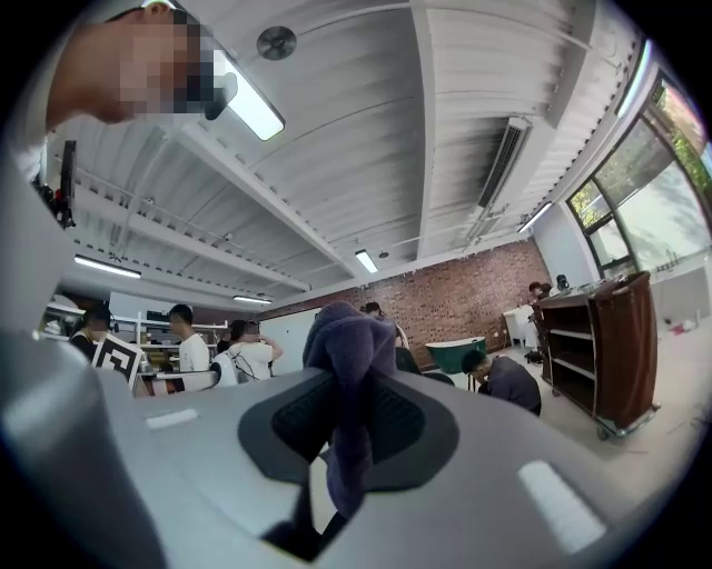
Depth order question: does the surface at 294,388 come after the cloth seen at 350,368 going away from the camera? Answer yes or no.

No.

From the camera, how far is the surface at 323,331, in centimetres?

9.7 centimetres, roughly.

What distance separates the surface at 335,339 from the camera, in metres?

The camera is 0.094 metres from the surface at 335,339.

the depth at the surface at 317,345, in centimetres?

Depth: 9.7 centimetres.

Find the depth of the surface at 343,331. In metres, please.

Estimated at 0.094 metres.

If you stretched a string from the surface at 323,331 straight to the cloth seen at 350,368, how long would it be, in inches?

Looks like 1.1 inches.

